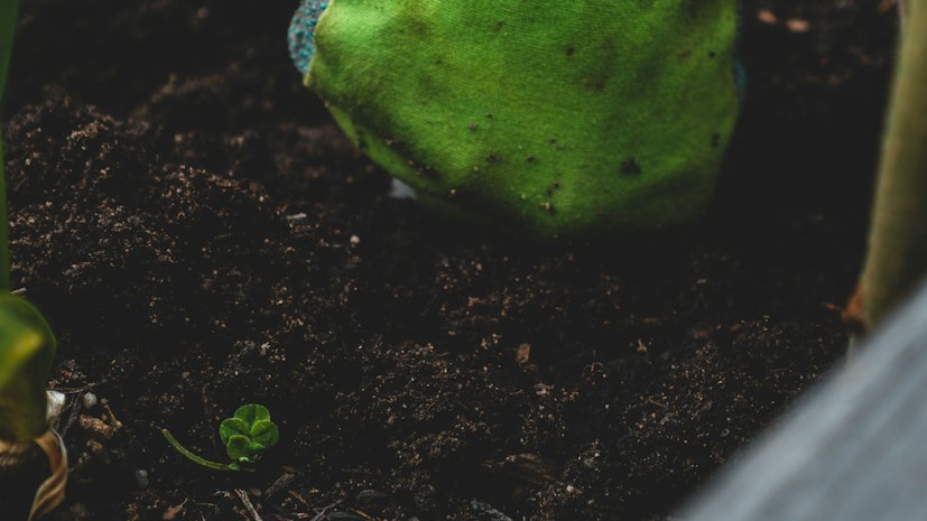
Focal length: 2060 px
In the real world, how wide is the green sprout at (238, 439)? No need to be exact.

Around 1cm, I'd say.

